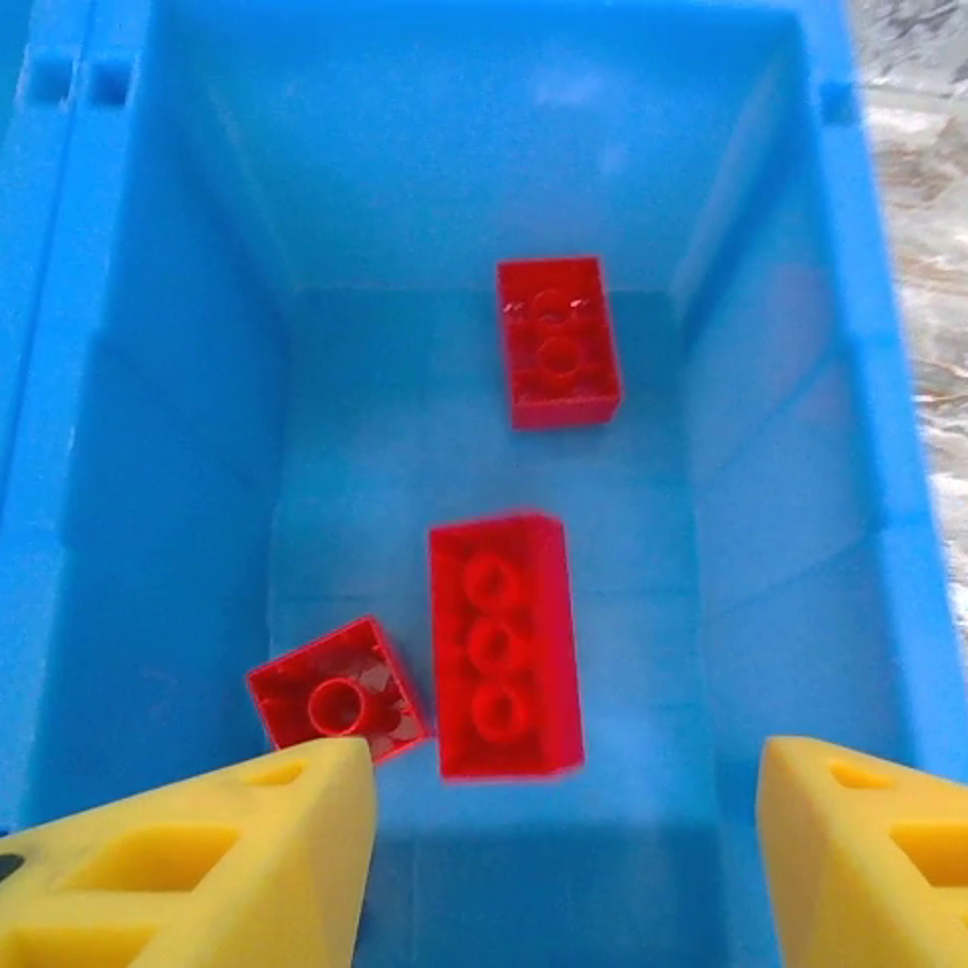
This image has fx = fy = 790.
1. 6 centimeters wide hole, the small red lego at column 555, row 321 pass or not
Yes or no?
Yes.
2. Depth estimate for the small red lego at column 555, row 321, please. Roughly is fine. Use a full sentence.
The camera depth at the small red lego at column 555, row 321 is 24 centimeters.
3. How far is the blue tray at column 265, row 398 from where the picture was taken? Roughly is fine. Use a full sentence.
From the look of it, the blue tray at column 265, row 398 is 22 centimeters from the camera.
